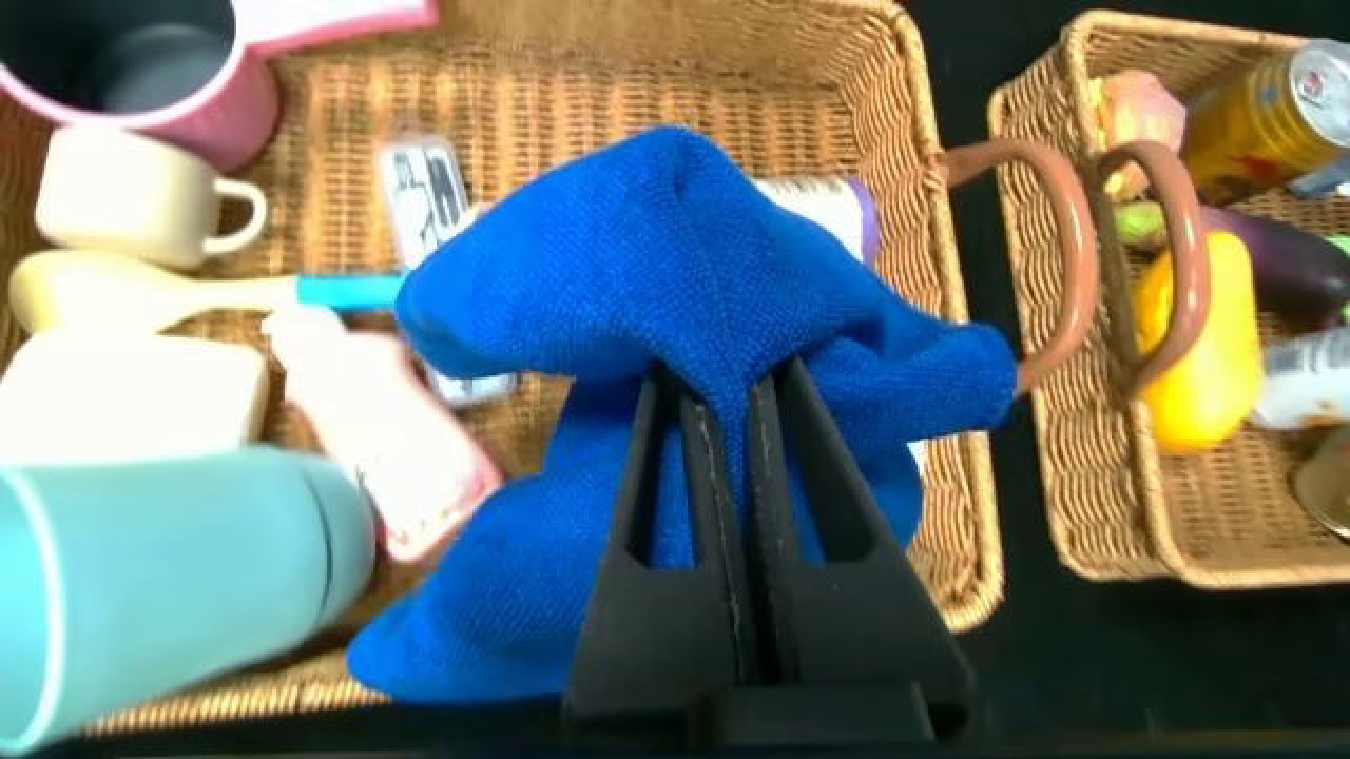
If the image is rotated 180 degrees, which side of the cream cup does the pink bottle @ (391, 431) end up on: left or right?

Left

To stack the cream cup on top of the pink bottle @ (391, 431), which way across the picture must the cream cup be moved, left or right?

Right

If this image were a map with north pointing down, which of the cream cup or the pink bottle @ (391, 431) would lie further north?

The pink bottle

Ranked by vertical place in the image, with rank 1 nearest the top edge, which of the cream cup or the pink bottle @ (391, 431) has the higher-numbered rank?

The pink bottle

